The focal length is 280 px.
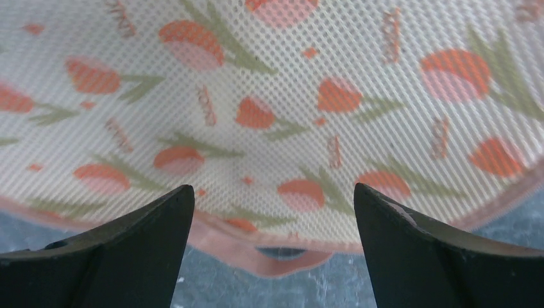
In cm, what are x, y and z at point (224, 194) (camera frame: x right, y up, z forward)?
(-3.3, -2.5, 17.4)

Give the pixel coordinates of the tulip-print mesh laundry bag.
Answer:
[269,96]

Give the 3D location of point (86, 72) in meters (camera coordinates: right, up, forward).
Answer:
(-0.090, 0.039, 0.131)

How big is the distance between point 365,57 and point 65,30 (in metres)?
0.137

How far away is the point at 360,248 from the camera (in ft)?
0.608

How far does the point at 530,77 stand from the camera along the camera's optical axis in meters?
0.109

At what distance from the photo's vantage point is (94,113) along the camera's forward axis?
0.474 feet

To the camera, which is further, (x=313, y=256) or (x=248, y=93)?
(x=313, y=256)

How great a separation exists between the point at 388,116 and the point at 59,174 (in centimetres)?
18.5

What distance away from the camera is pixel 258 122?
0.149 m

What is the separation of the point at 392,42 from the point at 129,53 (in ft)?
0.391

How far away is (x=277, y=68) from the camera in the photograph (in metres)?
0.133

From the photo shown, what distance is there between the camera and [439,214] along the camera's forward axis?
15.4cm

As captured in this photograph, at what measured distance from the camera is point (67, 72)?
132mm

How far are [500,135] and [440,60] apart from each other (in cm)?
4.5

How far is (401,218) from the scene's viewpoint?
0.310 feet

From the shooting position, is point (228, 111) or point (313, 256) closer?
point (228, 111)

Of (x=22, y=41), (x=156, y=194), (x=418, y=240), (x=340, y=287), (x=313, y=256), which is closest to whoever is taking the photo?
(x=418, y=240)
